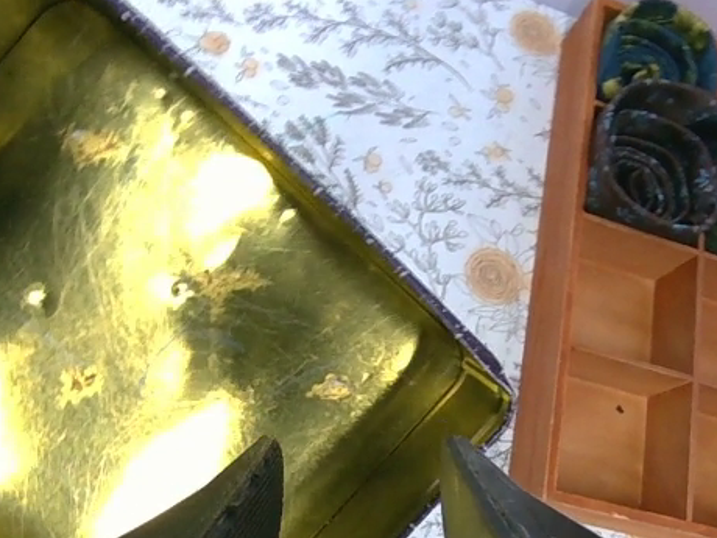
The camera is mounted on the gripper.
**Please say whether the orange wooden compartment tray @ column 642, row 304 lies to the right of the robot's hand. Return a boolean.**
true

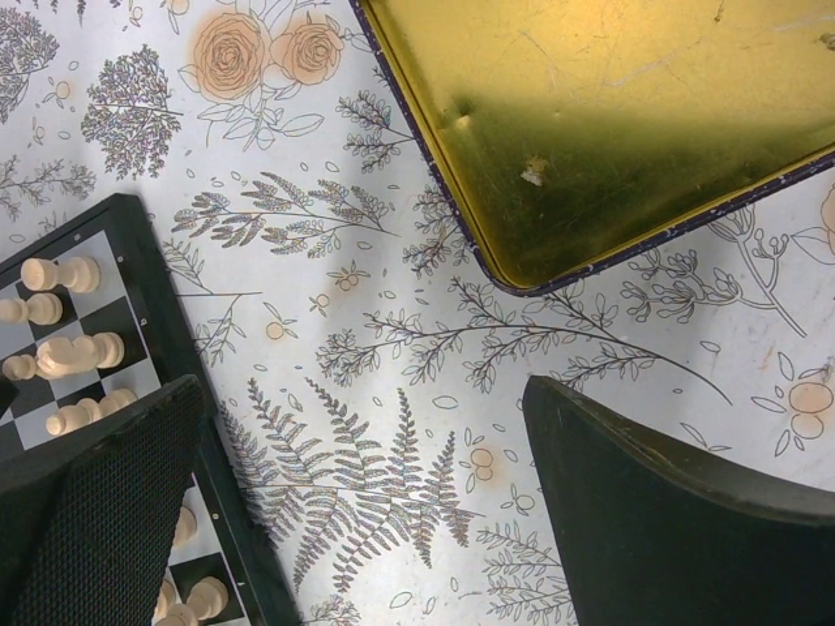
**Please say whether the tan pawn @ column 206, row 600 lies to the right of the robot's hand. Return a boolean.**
false

